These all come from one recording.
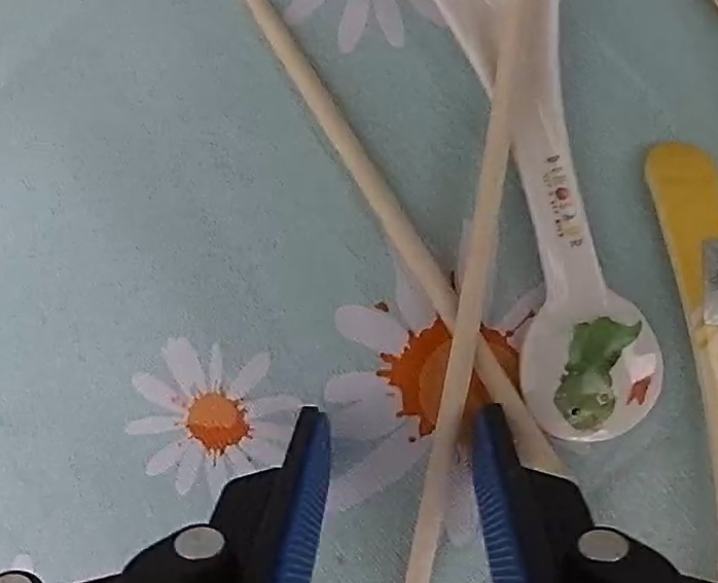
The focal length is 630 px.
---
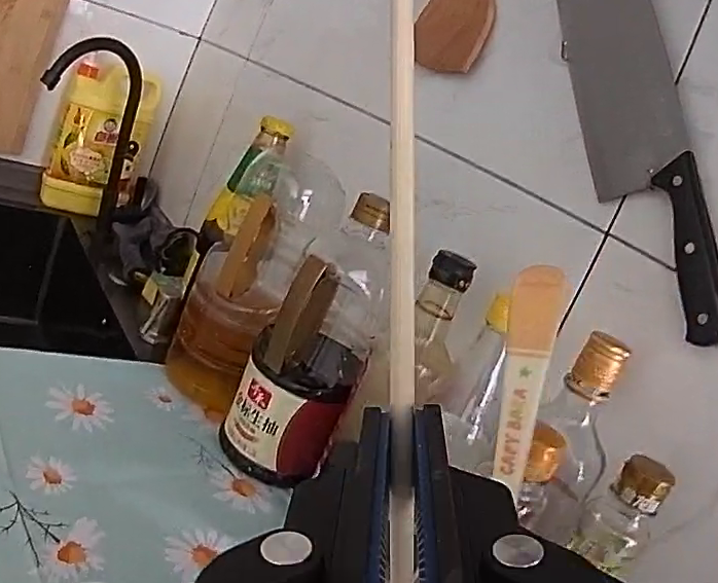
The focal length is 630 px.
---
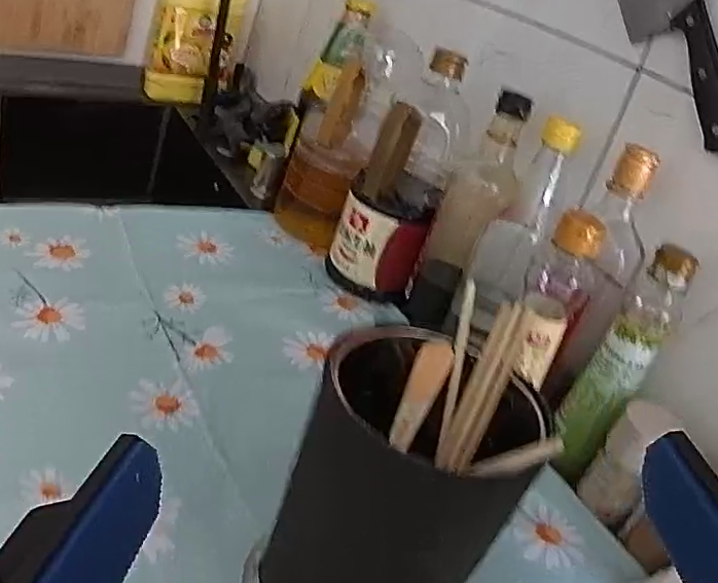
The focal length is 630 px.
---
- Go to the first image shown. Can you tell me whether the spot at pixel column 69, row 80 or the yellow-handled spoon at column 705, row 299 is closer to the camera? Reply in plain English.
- The yellow-handled spoon at column 705, row 299 is closer to the camera.
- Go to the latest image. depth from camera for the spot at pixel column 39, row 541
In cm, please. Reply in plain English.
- Approximately 8 cm.
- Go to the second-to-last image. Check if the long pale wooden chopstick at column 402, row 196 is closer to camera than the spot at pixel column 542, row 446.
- yes
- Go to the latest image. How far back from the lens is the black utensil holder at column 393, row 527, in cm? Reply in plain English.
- About 24 cm.
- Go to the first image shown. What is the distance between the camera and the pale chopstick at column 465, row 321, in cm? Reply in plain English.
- It's roughly 13 cm from the lens.
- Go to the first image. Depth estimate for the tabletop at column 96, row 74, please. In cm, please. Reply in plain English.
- Looks like 14 cm.
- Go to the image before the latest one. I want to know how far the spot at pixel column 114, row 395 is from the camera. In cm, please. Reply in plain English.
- About 56 cm.
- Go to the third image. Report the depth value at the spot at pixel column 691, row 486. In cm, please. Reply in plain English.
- 9 cm.
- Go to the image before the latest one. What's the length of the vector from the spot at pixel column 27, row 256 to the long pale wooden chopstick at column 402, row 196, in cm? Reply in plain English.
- ~93 cm
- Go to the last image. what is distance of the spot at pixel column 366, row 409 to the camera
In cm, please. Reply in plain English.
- 32 cm.
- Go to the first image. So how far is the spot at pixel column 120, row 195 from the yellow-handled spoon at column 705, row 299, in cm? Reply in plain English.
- About 13 cm.
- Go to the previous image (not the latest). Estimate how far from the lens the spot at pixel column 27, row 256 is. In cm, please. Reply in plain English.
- That's 90 cm.
